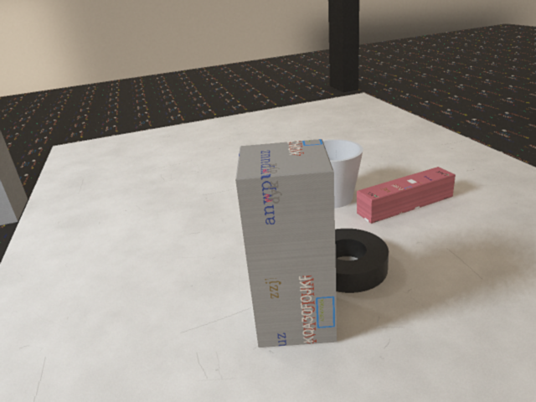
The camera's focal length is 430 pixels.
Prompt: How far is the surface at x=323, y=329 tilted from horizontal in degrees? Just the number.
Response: 90

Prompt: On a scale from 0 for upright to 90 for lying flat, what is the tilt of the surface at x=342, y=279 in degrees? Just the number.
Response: 0

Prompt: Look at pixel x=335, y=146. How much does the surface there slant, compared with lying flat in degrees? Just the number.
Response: 81

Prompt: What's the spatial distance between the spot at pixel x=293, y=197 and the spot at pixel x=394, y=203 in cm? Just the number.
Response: 22

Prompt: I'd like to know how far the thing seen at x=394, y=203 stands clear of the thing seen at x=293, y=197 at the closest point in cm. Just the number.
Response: 12

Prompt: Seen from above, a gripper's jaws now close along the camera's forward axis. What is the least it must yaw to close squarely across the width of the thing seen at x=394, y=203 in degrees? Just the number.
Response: 24

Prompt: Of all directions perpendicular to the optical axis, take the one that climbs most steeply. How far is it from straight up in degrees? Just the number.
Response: 28

